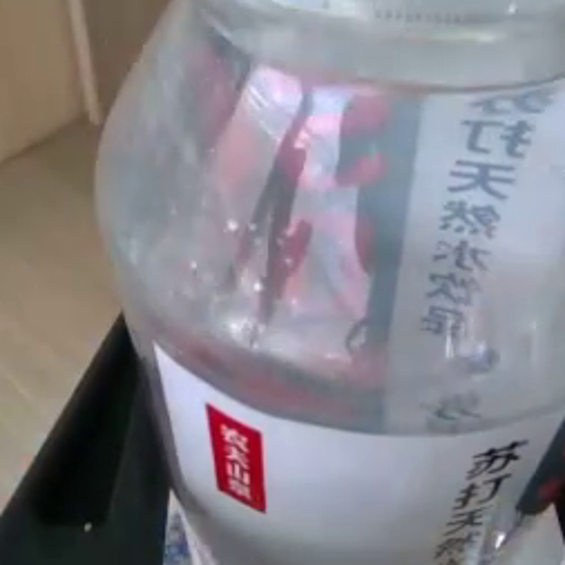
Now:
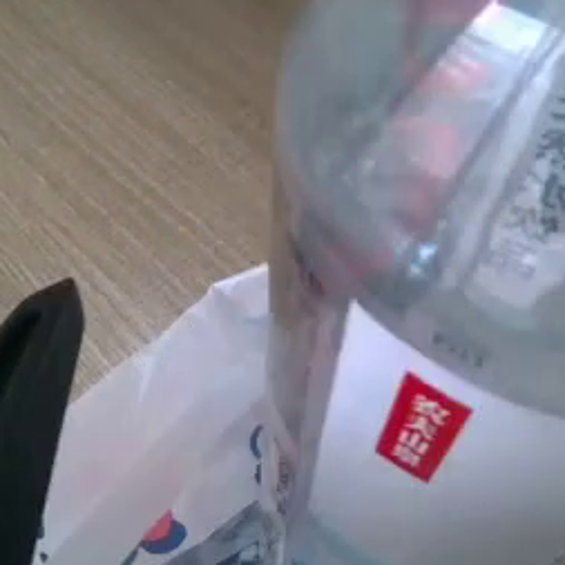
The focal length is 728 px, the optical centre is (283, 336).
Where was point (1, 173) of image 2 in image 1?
[81, 317]
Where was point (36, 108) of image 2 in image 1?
[92, 281]
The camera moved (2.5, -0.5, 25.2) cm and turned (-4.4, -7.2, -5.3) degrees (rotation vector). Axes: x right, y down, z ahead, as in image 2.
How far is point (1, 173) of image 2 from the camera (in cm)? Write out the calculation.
Same point in image 1: (81, 317)
Lens distortion: small
Corrected for the turn = (81, 317) rotated by (4.4, 7.2, 5.3) degrees = (181, 248)
Disparity in x = 181 - 1 = 180 px
Pixels from centre = 181 - 283 = -102 px
Depth = (focal length × move right - pixels from centre × move ahead) / disparity = (728 × 2.5 - (-102) × 25.2) / 180 = (1820 - (-2570.4)) / 180 = 4390.4 / 180 = 24.4 cm
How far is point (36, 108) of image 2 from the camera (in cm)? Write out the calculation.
Same point in image 1: (92, 281)
Lens distortion: small
Corrected for the turn = (92, 281) rotated by (4.4, 7.2, 5.3) degrees = (194, 213)
Disparity in x = 194 - 36 = 158 px
Pixels from centre = 194 - 283 = -89 px
Depth = (focal length × move right - pixels from centre × move ahead) / disparity = (728 × 2.5 - (-89) × 25.2) / 158 = (1820 - (-2242.8)) / 158 = 4062.8 / 158 = 25.7 cm
